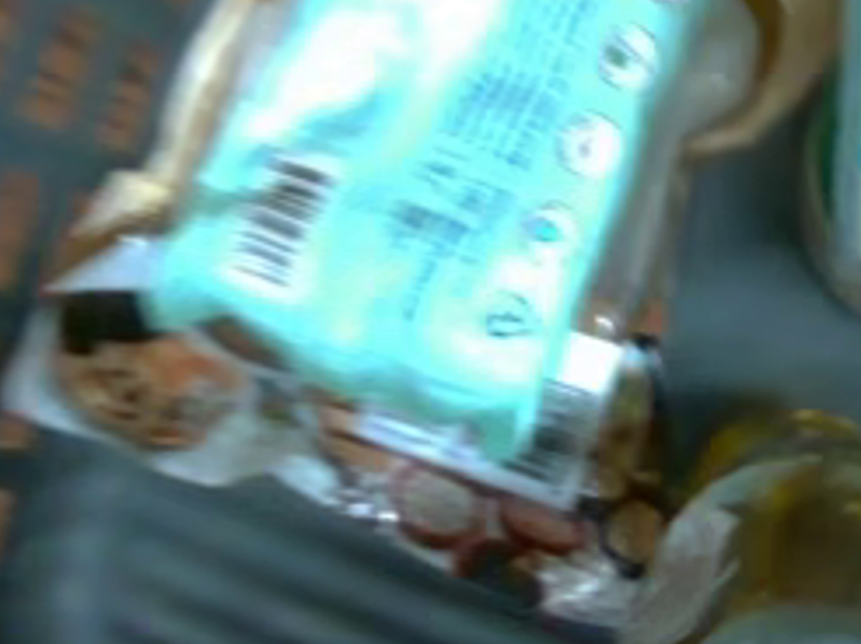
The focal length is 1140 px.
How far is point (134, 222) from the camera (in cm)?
25.6
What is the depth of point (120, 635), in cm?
28.1
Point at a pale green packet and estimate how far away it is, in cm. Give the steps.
Location: (407, 194)
Endpoints: (284, 34), (633, 181)
Apparent size = sqrt((633 - 284)^2 + (181 - 34)^2) = 379 px
True size ≈ 7.5 cm
Depth = focal length * true size / apparent size = 1140 * 7.5 / 379 = 22.6 cm
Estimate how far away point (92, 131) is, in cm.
24.9
